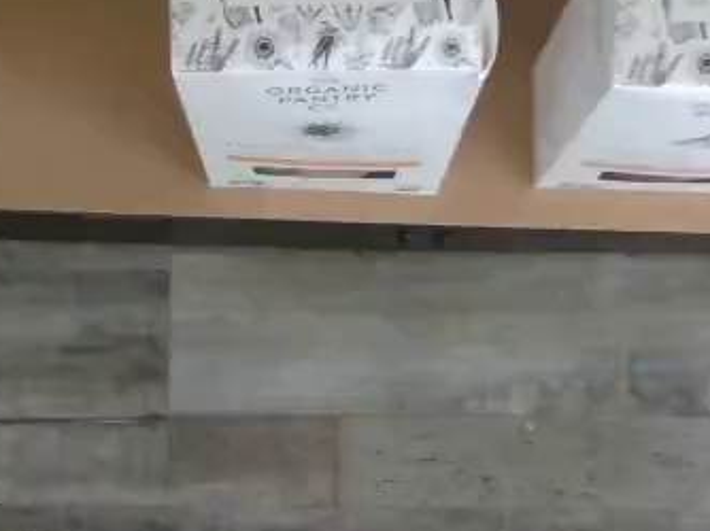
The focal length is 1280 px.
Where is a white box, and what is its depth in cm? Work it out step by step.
Position in the image: (334, 45)
Edges: (174, 49), (495, 58)
Span in the image = sqrt((495 - 174)^2 + (58 - 49)^2) = 321 px
Actual span ≈ 12.2 cm
Distance from the camera = focal length * actual span / span in the image = 1280 * 12.2 / 321 = 48.6 cm
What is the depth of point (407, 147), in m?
0.58
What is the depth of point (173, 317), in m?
0.74
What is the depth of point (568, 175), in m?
0.64
